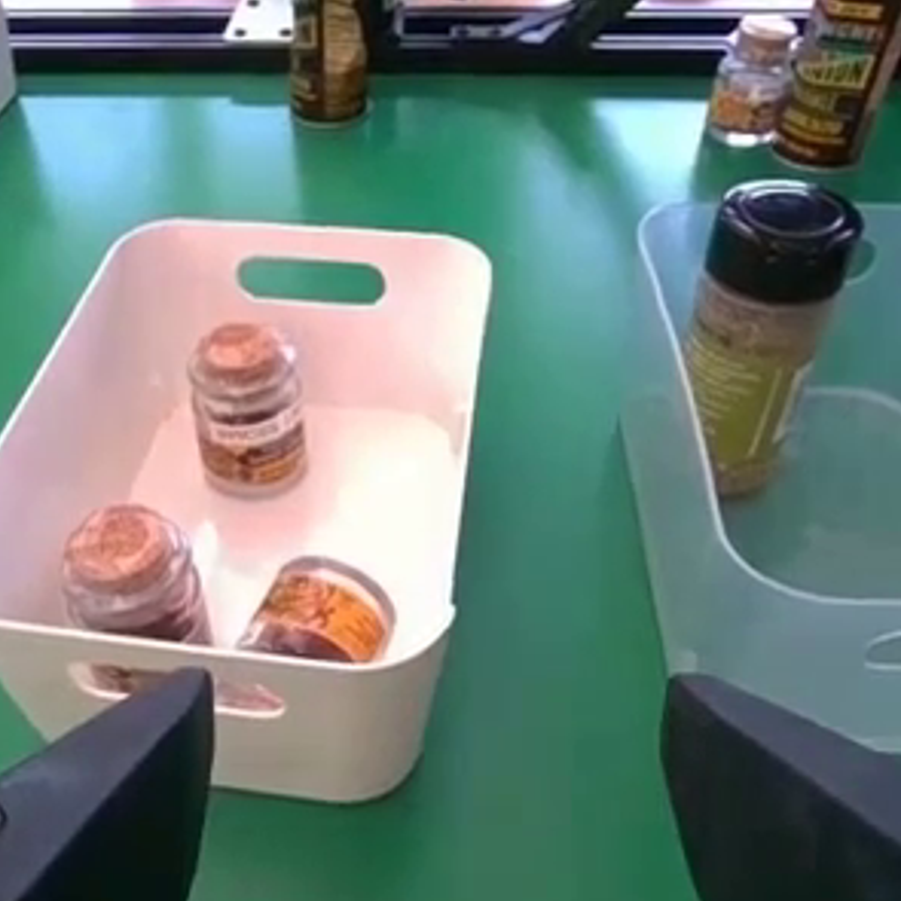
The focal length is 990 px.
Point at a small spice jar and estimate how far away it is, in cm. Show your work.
Location: (248, 419)
Edges: (241, 323), (254, 497)
Size in the image = √((254 - 241)² + (497 - 323)²) = 174 px
True size ≈ 6.4 cm
Distance from the camera = focal length · true size / size in the image = 990 · 6.4 / 174 = 36.4 cm
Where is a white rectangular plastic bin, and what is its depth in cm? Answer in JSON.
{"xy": [93, 450], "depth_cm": 34.6}
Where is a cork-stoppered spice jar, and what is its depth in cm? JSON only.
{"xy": [132, 590], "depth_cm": 28.0}
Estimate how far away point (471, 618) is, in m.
0.346
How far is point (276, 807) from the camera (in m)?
0.299
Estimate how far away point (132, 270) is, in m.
0.366
